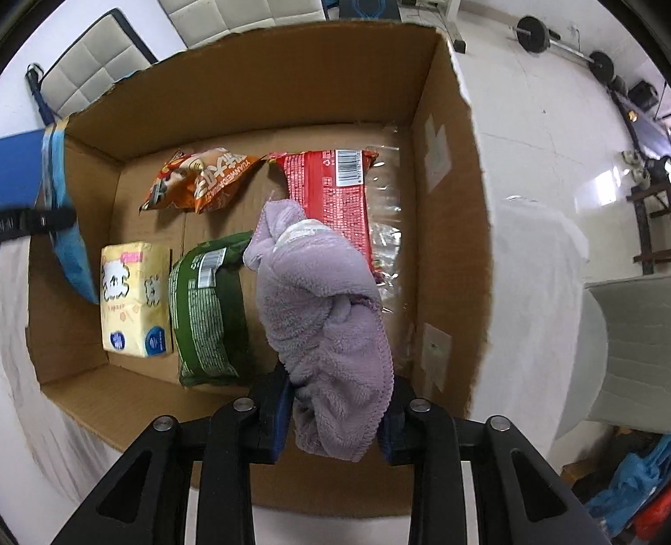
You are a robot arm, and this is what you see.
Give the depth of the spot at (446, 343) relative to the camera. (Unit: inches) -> 5.0in
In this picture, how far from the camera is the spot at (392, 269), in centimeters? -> 19.6cm
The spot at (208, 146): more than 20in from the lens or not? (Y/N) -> N
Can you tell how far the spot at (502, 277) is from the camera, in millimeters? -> 196mm
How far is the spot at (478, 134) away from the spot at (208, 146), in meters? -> 0.228m
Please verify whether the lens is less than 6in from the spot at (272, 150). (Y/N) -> N
